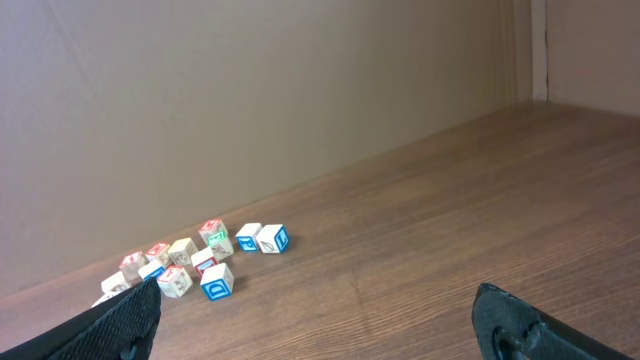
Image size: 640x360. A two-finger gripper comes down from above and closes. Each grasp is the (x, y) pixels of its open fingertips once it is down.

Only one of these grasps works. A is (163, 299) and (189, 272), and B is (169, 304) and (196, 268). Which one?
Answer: A

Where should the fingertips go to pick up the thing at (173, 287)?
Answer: [[166, 303], [190, 270]]

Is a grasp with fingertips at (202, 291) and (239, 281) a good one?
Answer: Yes

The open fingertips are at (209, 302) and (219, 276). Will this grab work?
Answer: Yes

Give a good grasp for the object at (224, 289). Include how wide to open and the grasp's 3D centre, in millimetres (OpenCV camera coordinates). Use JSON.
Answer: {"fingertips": [[190, 307], [249, 268]], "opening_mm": 85, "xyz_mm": [-124, 139, 418]}

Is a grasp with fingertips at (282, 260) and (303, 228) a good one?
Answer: No

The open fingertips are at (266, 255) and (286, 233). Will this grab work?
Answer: Yes

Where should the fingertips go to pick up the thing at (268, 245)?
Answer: [[270, 260], [291, 229]]

